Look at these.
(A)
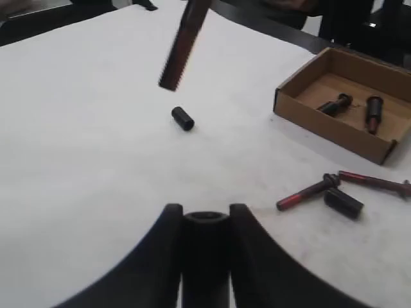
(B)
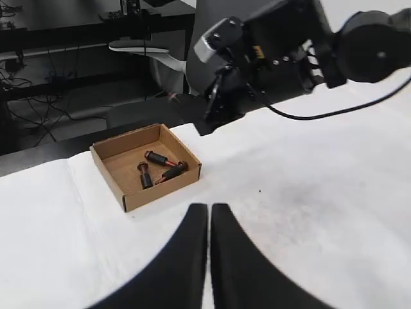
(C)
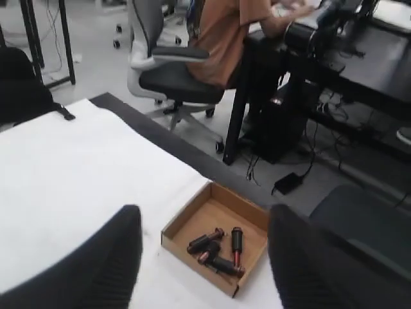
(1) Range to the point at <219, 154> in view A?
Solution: Approx. 388 millimeters
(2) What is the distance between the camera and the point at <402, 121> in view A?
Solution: Approx. 428 millimeters
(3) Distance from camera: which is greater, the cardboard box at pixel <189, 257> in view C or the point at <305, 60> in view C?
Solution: The point at <305, 60> in view C
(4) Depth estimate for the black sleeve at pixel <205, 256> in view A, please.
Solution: Approx. 104 millimeters
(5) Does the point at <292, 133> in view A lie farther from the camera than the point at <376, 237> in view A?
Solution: Yes
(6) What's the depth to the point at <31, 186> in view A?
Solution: Approx. 352 millimeters
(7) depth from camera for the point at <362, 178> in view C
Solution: Approx. 1862 millimeters
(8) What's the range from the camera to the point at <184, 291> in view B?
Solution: Approx. 64 millimeters
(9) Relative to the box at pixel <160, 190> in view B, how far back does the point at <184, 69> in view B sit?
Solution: Approx. 912 millimeters
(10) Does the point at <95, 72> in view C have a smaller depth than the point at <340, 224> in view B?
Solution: No
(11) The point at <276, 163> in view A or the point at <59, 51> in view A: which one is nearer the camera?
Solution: The point at <276, 163> in view A
